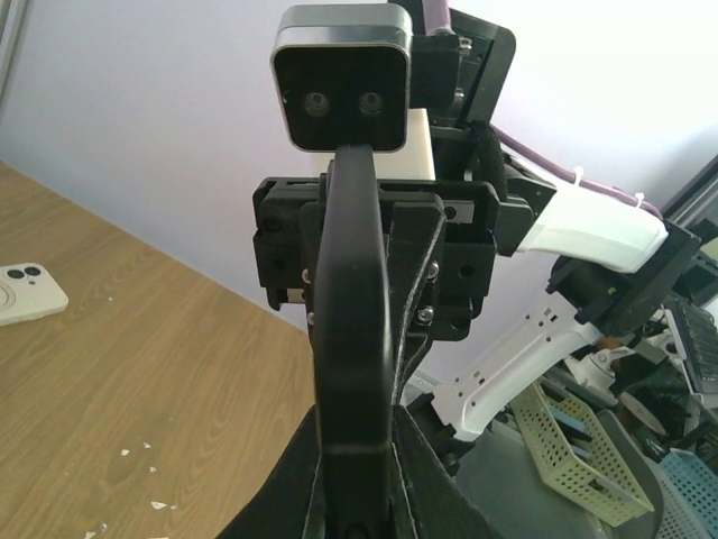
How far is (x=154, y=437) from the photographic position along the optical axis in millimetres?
455

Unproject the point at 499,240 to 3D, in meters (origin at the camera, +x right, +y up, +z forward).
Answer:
(0.090, 0.021, 0.278)

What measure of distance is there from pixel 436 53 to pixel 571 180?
0.247 meters

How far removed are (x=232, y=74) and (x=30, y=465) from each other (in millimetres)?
553

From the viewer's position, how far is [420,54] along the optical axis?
137mm

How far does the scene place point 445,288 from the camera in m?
0.192

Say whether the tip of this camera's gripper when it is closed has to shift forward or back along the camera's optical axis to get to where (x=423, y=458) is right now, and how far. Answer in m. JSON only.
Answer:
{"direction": "back", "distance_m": 0.027}

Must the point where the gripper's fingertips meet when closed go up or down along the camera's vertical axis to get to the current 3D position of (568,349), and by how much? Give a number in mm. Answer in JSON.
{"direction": "down", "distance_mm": 45}

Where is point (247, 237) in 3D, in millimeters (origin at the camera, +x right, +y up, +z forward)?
(-191, 64, 767)

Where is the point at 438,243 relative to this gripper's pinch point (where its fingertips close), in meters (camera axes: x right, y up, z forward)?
(0.028, 0.045, 0.061)

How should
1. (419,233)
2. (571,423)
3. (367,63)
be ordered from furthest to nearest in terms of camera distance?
1. (571,423)
2. (419,233)
3. (367,63)

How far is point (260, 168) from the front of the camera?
0.719 meters

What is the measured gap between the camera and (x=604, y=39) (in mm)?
619

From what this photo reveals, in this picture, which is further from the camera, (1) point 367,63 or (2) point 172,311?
(2) point 172,311

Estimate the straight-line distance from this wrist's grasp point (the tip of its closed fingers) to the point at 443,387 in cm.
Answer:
46.1

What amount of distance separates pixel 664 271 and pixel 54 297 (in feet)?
2.109

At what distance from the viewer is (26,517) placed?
1.123 feet

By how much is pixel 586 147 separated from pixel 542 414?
20.80 inches

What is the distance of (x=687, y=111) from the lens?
0.657m

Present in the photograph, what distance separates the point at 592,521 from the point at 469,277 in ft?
2.888

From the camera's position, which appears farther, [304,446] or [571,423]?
[571,423]

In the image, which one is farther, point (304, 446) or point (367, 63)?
point (367, 63)

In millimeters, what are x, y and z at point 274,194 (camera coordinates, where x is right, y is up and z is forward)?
(-33, 31, 175)

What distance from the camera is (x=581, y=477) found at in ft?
2.567

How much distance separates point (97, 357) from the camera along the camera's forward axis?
1.610 ft

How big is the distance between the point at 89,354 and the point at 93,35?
0.475 metres

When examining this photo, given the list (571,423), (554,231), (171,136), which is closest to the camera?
(554,231)
